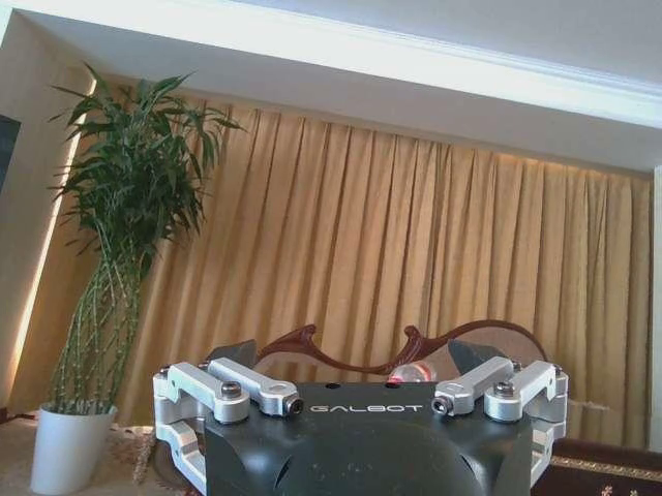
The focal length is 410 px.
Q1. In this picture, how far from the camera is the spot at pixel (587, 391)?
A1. roughly 2.77 meters

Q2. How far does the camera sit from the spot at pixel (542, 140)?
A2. roughly 2.63 meters

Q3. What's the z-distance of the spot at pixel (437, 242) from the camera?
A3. roughly 2.91 meters

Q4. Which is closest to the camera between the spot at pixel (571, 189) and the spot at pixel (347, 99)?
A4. the spot at pixel (347, 99)

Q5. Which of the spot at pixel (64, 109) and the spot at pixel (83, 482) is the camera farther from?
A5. the spot at pixel (64, 109)

